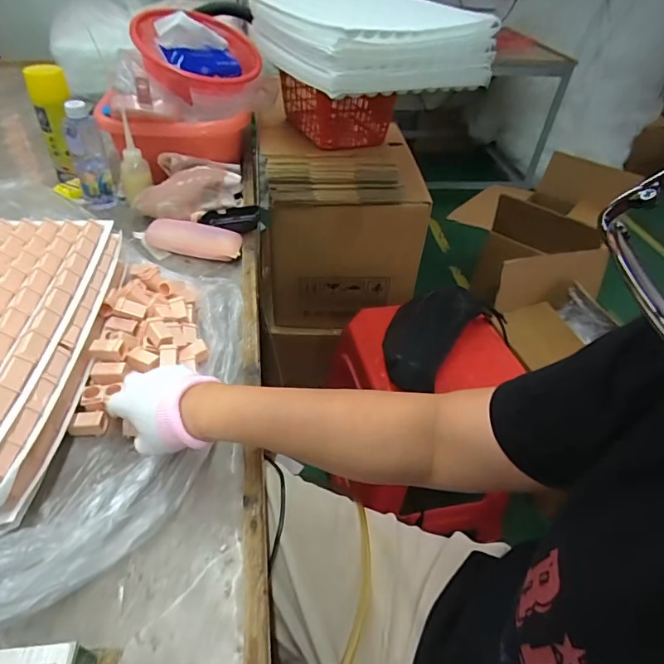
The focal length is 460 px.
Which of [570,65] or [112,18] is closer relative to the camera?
[112,18]

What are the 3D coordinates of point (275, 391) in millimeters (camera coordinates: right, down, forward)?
(-52, 55, 426)

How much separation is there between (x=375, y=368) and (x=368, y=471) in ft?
1.448

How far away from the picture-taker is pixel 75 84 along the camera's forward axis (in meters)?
1.219

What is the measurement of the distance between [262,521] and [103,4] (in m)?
1.384

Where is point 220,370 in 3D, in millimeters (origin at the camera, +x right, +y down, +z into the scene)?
(-139, 48, 570)

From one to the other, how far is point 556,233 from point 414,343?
31.09 inches

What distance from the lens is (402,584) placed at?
47.9 cm

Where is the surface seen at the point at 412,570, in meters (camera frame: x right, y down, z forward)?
(0.082, 0.246, 0.488)

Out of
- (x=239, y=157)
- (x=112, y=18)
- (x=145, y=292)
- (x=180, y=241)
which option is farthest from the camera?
(x=112, y=18)

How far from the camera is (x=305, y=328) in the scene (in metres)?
1.105

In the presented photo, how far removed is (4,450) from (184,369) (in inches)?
6.35

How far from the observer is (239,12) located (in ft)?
3.554

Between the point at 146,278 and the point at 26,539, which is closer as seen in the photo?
the point at 26,539

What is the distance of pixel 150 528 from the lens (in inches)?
16.41

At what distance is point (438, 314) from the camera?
857mm

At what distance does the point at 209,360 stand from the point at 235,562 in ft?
0.789

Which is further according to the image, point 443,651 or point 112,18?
point 112,18

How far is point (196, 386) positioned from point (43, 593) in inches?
7.75

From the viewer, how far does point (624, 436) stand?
10.08 inches

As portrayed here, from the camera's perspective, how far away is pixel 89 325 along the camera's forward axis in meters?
0.521

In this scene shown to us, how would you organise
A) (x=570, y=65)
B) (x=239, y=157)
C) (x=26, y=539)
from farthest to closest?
(x=570, y=65) > (x=239, y=157) > (x=26, y=539)

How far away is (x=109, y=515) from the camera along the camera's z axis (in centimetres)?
40.5
